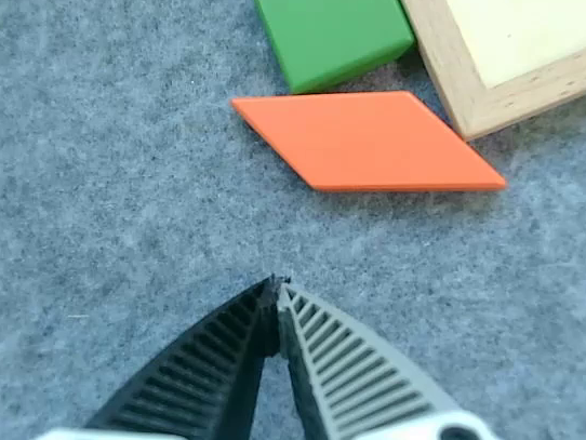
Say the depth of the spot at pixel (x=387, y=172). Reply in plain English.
Relative to the camera, the spot at pixel (x=387, y=172) sits at a depth of 0.123 m.
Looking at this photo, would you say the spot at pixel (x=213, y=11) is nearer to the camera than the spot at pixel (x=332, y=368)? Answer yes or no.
No
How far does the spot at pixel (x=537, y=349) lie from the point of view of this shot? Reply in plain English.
Measured from the camera, the spot at pixel (x=537, y=349) is 0.121 m away.
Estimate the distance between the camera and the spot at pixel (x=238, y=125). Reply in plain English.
The spot at pixel (x=238, y=125) lies at roughly 0.143 m from the camera.
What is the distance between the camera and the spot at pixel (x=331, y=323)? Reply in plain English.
In camera coordinates, the spot at pixel (x=331, y=323) has a depth of 0.107 m.
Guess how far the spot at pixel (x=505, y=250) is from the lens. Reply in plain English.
From the lens, the spot at pixel (x=505, y=250) is about 0.125 m away.
